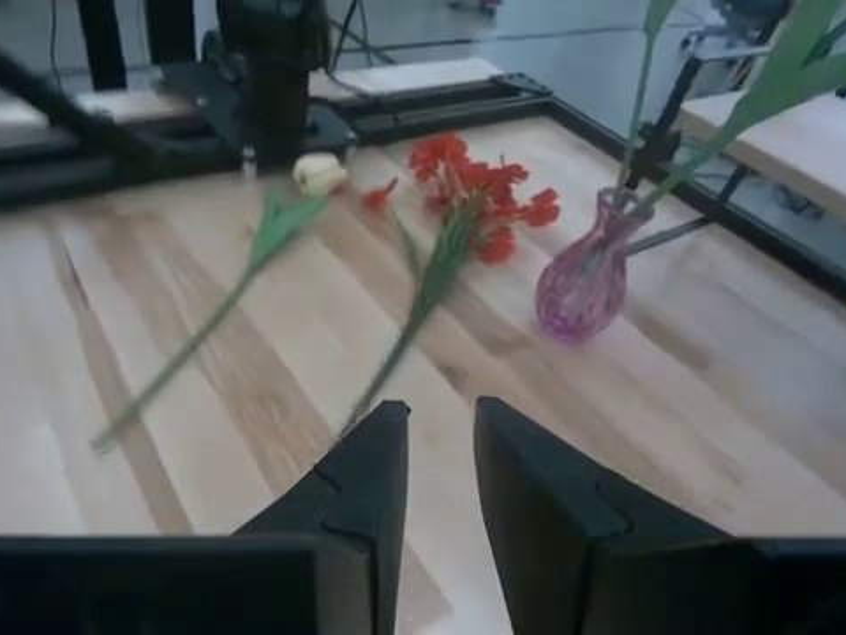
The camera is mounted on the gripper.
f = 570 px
end effector approach offset of the small purple vase = 11.1 inches
the small purple vase left or right of hand = right
